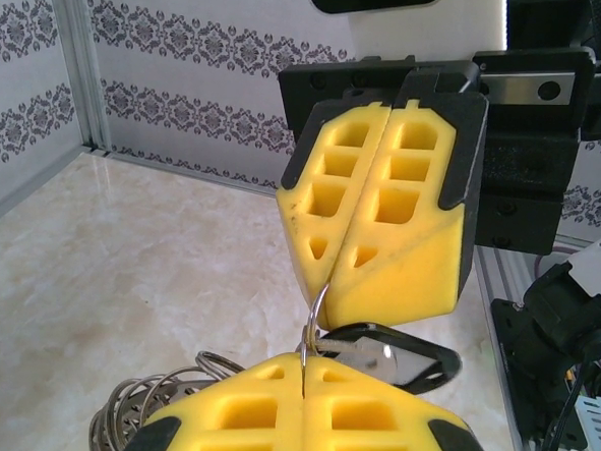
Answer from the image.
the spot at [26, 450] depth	352 mm.
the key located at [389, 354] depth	97 mm.
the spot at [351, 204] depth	104 mm.
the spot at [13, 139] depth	617 mm.
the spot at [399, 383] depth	100 mm.
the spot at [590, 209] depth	693 mm.
